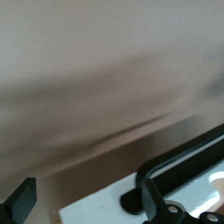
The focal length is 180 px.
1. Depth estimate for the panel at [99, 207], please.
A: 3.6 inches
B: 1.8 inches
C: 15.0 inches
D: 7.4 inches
D
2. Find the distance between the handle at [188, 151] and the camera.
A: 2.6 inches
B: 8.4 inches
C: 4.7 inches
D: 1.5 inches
B
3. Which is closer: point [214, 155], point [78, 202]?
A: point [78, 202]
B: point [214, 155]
A
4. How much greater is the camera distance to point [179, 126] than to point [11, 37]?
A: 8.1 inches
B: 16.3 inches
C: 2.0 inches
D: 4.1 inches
A
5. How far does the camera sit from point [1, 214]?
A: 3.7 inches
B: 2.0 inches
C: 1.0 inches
A
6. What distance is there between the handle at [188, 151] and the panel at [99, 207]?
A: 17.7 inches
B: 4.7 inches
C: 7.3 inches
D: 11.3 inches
B
